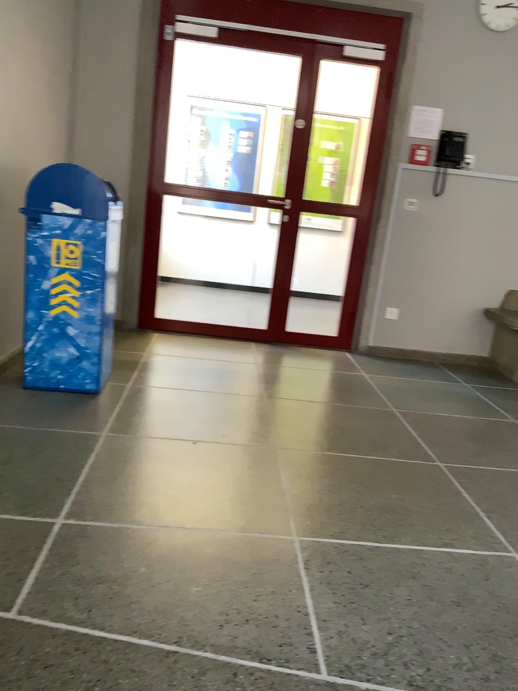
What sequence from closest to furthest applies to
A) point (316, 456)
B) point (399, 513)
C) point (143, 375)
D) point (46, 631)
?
point (46, 631) → point (399, 513) → point (316, 456) → point (143, 375)

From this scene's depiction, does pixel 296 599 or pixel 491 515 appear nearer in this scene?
pixel 296 599

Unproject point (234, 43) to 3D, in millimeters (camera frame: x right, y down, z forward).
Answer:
(-161, -2035, 3979)

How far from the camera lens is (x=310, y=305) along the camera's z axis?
4871 mm

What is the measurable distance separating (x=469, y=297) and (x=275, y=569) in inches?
132

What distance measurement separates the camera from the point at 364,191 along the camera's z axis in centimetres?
425

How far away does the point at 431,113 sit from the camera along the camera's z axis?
411 cm

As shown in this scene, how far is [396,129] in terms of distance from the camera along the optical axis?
4.13m

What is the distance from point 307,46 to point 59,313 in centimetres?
262

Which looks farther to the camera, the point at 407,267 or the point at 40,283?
the point at 407,267

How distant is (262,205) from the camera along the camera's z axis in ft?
13.8

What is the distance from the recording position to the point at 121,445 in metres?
2.30

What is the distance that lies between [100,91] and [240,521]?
10.7ft

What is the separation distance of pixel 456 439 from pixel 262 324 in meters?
2.04

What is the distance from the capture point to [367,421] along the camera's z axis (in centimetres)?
293

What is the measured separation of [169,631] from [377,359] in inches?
124

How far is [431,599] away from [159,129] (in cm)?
353

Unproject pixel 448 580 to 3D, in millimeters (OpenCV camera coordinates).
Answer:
(550, 702, 1670)

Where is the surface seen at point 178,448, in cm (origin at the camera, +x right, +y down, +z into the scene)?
(-33, 45, 235)

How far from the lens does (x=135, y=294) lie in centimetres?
426

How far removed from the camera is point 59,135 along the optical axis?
353 centimetres

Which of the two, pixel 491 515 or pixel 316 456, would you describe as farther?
pixel 316 456

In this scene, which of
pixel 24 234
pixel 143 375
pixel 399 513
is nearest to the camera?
pixel 399 513
